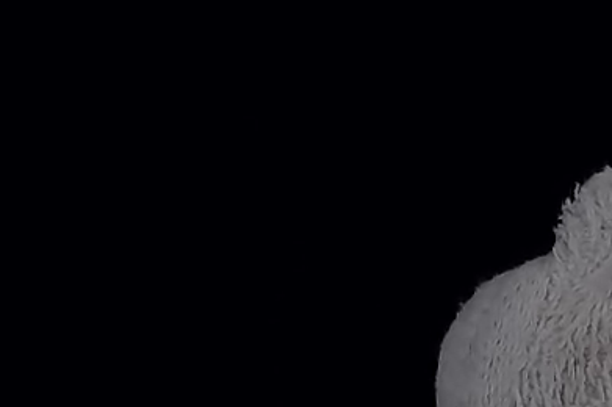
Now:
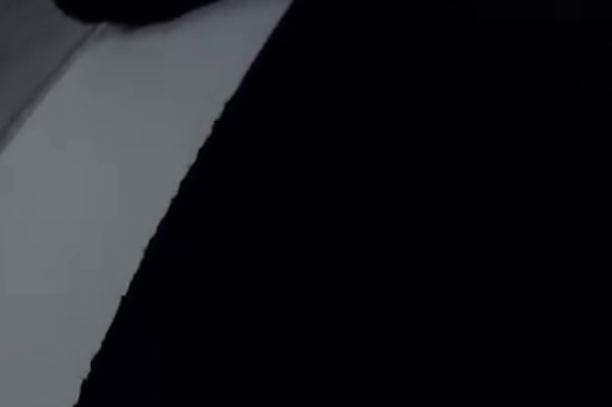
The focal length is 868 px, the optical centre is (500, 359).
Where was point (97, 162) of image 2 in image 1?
out of view
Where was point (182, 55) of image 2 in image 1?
out of view
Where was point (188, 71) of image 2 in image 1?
out of view
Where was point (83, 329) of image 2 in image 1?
out of view
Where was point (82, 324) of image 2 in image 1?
out of view
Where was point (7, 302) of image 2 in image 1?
out of view
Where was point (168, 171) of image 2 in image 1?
out of view
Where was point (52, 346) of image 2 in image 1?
out of view
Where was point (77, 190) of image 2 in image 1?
out of view
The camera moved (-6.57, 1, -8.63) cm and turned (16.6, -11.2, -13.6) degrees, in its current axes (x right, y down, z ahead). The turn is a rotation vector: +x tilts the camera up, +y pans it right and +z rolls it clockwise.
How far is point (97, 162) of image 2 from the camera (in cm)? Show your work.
Same point in image 1: out of view, so can't triangulate
Depth ≈ 50.6 cm
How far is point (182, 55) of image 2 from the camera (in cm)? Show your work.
Same point in image 1: out of view, so can't triangulate
Depth ≈ 60.5 cm
